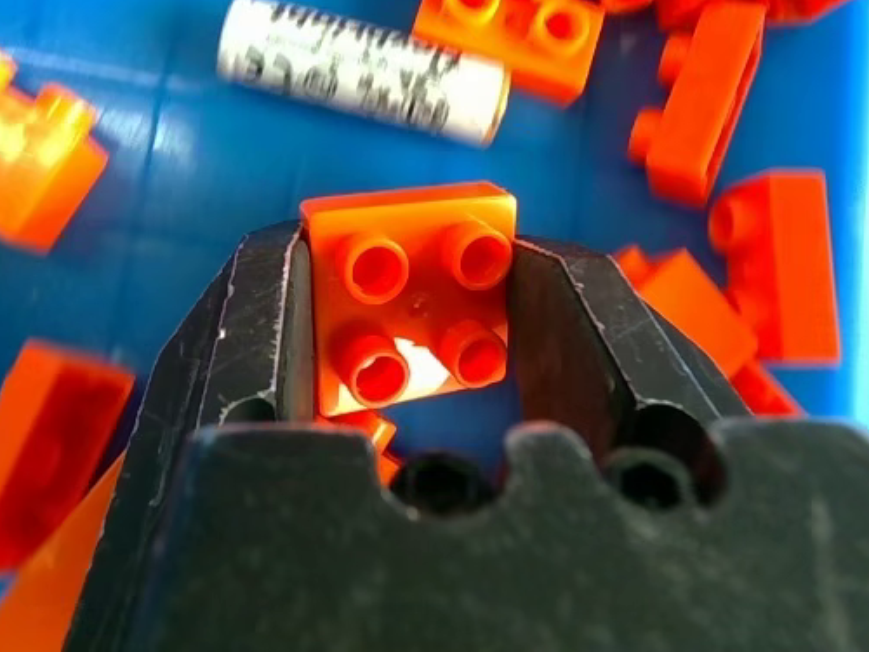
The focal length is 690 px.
length (the printed battery at (x=362, y=68)) - 4.6 cm
the printed battery at (x=362, y=68) aperture needed - 1.4 cm
est. distance the orange brick at (x=409, y=291) to the printed battery at (x=362, y=68) - 3.5 cm
